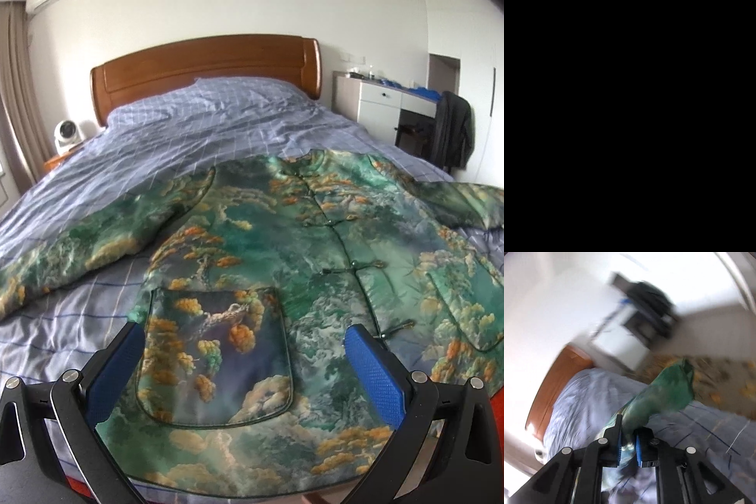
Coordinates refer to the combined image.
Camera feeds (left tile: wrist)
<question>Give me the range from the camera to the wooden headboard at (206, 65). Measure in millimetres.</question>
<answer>1375 millimetres</answer>
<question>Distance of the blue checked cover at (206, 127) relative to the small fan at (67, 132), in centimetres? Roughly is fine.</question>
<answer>157 centimetres</answer>
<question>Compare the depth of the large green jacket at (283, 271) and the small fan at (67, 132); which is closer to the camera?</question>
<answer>the large green jacket</answer>
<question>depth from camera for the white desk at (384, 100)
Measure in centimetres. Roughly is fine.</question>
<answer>140 centimetres</answer>
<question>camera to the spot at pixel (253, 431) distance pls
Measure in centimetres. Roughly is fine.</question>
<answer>14 centimetres</answer>
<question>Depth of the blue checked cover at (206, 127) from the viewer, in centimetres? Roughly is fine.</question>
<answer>92 centimetres</answer>
